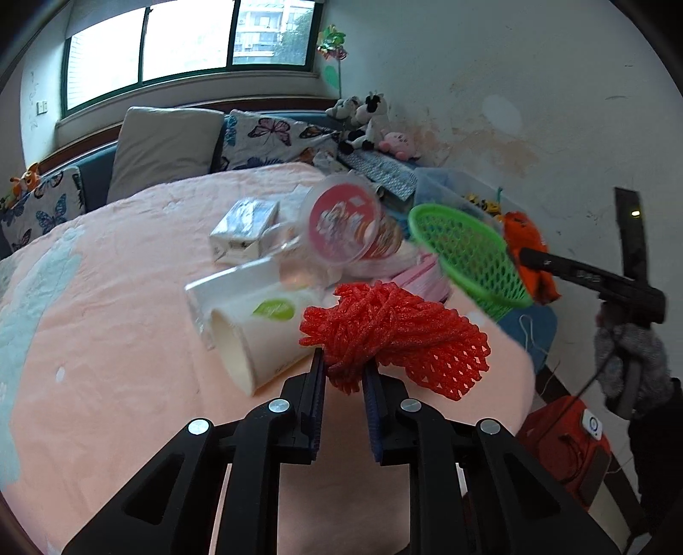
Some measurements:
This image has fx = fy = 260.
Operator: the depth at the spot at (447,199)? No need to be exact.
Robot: 82 cm.
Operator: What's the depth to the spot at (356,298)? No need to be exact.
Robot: 13 cm.
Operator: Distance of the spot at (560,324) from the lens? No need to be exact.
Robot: 79 cm.
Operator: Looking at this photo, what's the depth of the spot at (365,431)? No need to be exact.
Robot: 19 cm.
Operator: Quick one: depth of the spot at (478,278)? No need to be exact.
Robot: 53 cm.
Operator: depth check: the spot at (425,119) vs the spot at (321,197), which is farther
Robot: The spot at (425,119).
